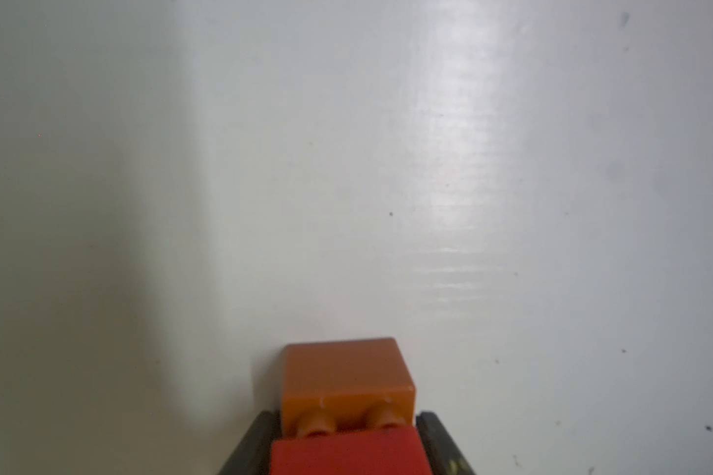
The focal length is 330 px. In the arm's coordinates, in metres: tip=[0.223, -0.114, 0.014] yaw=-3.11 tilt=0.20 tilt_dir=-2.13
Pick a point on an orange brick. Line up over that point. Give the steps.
Orange brick: at (345, 377)
Going straight down, the gripper lands at: (346, 412)
Offset right in the picture ≈ -0.001 m
Offset up in the picture ≈ 0.024 m
Picture right, in the arm's axes = (cos(yaw), sin(yaw)) = (cos(-3.11), sin(-3.11)) = (-1.000, -0.032)
Picture up, in the arm's axes = (-sin(yaw), cos(yaw)) = (0.032, -1.000)
Move = offset right × picture right + offset up × picture up = -0.001 × (-1.000, -0.032) + 0.024 × (0.032, -1.000) = (0.002, -0.024) m
Goal = tip + move = (0.223, -0.114) + (0.002, -0.024) = (0.225, -0.138) m
Distance to move = √(0.002² + (-0.024)²) = 0.024 m
Lined up before the move (within 0.02 m)? 0.024 ≥ 0.02, so no
